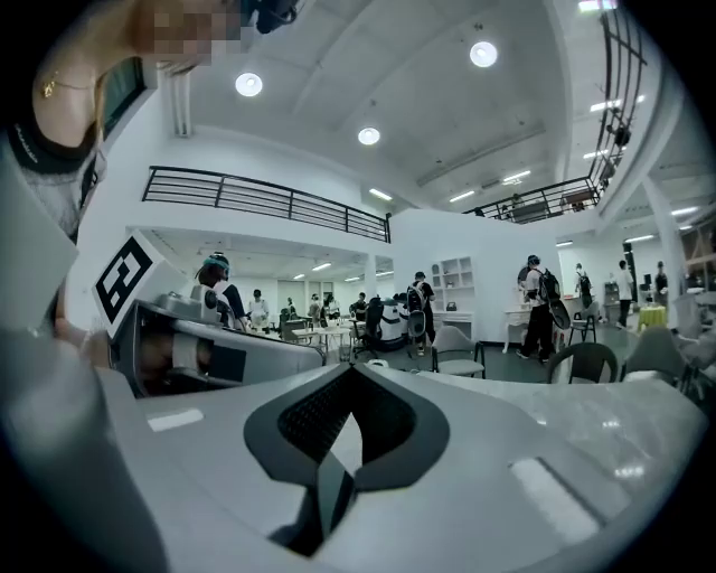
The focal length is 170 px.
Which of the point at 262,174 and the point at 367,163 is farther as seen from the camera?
the point at 367,163

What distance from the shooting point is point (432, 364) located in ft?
4.849

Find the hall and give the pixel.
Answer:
(540, 302)

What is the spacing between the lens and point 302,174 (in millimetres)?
3775

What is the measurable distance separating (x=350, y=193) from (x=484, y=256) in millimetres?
3881

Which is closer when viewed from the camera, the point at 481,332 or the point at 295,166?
the point at 481,332

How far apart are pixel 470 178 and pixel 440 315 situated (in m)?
5.890

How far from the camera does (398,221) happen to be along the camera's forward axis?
4.733 metres

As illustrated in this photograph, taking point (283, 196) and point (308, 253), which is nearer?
point (283, 196)

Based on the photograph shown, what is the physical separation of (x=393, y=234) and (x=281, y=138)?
4010 mm

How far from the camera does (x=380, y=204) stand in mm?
6473

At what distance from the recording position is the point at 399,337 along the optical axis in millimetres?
3496

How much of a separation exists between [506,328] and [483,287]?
2.956 ft

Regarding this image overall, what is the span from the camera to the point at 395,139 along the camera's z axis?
418.0 centimetres

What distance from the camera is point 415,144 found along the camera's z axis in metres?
4.316

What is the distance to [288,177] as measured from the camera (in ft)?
11.554

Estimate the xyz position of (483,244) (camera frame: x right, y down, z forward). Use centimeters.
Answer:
(262.4, -76.5, 289.3)

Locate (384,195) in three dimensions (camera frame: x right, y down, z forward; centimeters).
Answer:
(121.9, -349.9, 631.3)
